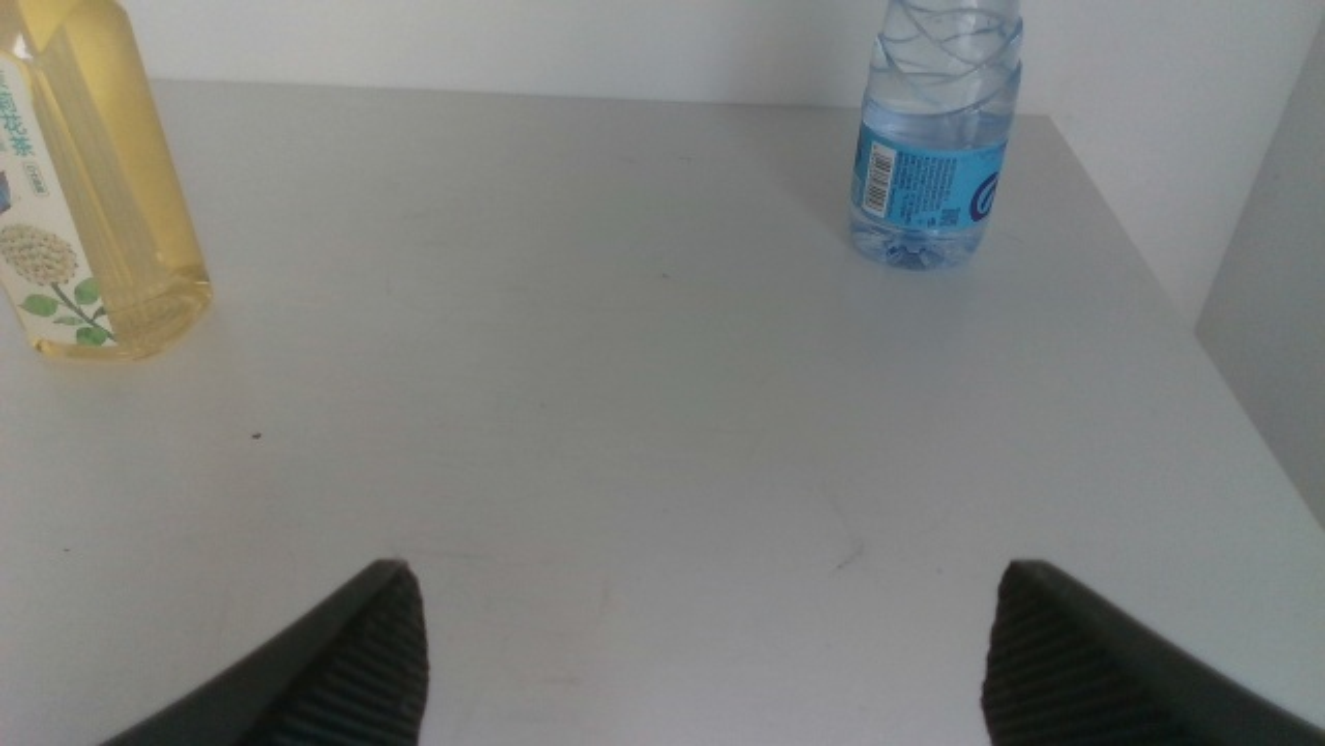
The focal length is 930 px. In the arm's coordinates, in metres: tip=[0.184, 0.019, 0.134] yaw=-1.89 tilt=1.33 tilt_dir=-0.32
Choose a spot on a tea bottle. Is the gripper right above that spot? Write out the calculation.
Tea bottle: pixel (94, 197)
Where the gripper would land: below the picture
Offset right in the picture ~ -0.217 m
Offset up in the picture ~ 0.238 m
Picture right, in the arm's axes = (cos(yaw), sin(yaw)) = (cos(-1.89), sin(-1.89)) = (-0.314, -0.949)
Picture up, in the arm's axes = (-sin(yaw), cos(yaw)) = (0.949, -0.314)
Move = offset right * picture right + offset up * picture up = -0.217 * (-0.314, -0.949) + 0.238 * (0.949, -0.314) = (0.294, 0.131) m
Goal = tip + move = (0.184, 0.019) + (0.294, 0.131) = (0.478, 0.150) m
Distance to move = sqrt(0.294**2 + 0.131**2) = 0.322 m
Lined up (within 0.02 m)? 0.322 >= 0.02, so no
